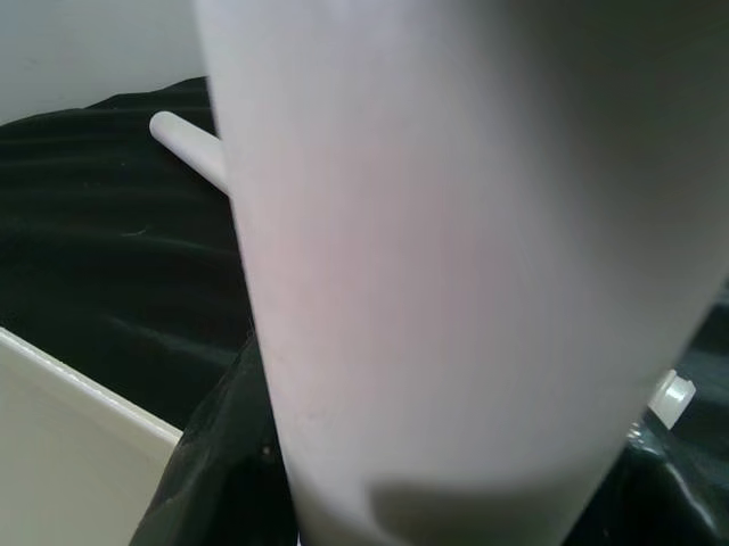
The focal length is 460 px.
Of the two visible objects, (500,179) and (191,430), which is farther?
(191,430)

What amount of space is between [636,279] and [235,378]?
2.07 inches

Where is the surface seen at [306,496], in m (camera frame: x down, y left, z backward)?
(0.031, 0.008, -0.062)

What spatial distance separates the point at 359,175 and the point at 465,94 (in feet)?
0.039

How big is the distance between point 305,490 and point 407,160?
0.046m

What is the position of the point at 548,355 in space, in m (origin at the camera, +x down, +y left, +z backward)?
(0.010, -0.020, -0.051)

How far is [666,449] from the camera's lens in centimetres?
6.2

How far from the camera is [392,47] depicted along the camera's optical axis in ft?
0.126

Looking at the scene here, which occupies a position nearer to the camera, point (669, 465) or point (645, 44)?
point (645, 44)

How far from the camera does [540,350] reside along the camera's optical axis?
0.050 metres

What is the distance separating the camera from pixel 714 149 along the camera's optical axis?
0.042m

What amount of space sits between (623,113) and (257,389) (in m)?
0.054

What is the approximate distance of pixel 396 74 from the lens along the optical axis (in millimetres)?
39

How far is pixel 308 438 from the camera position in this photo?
0.058 meters

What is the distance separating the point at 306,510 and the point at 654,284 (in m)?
0.052

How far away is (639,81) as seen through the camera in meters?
0.039

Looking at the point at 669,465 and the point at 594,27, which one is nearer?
the point at 594,27

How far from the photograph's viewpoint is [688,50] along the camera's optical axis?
3.8cm

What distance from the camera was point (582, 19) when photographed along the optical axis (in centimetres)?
3.7

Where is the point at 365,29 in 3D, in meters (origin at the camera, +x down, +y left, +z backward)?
(-0.020, 0.000, -0.038)

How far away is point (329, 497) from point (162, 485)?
0.071ft
